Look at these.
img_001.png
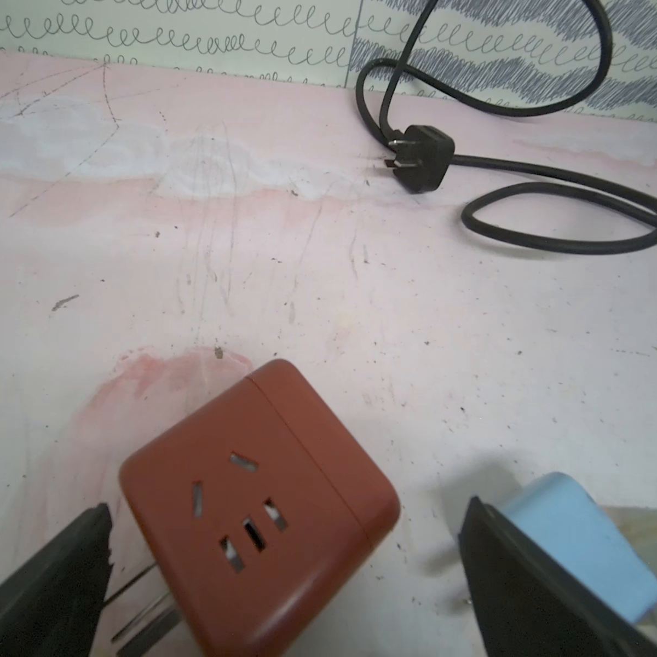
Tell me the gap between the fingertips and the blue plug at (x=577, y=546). 102 millimetres
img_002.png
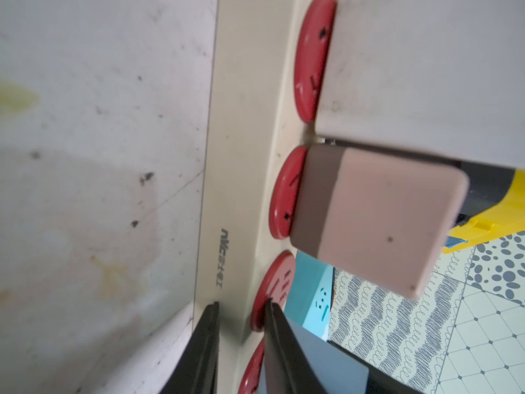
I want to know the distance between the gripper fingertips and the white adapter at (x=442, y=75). 101 millimetres
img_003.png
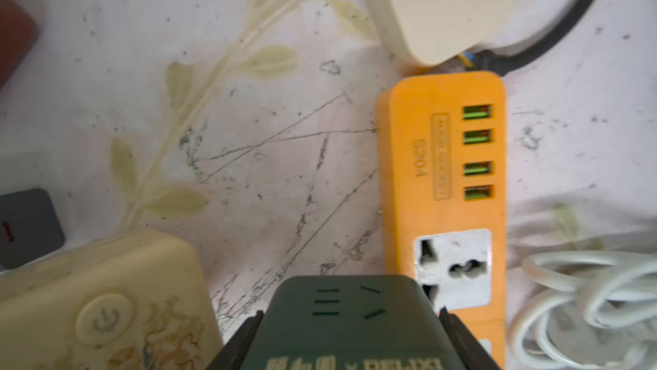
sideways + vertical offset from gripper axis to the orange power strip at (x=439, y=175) 37 millimetres right / 36 millimetres up
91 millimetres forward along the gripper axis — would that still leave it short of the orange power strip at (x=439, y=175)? no
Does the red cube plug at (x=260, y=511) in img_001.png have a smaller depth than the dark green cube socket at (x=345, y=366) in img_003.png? no
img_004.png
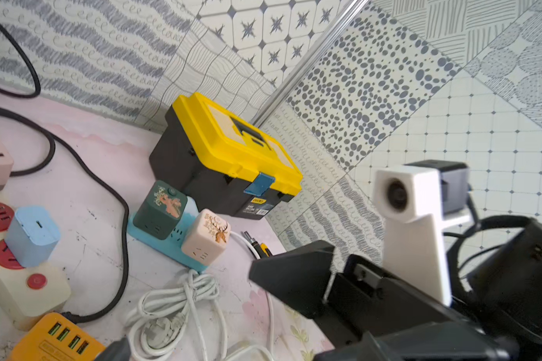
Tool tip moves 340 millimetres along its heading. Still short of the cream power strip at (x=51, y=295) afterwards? no
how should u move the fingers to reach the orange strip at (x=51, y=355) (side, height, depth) 176 millimetres left / 132 millimetres down / 92 millimetres forward
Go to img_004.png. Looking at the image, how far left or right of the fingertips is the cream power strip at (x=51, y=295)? 198 millimetres left
